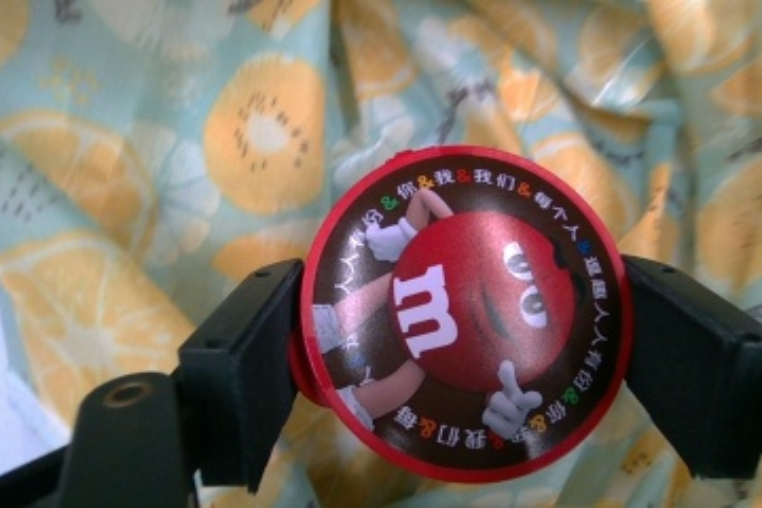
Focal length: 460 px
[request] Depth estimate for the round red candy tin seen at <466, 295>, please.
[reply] 8.7 centimeters
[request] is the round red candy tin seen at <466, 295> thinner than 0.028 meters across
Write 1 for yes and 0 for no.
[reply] 0
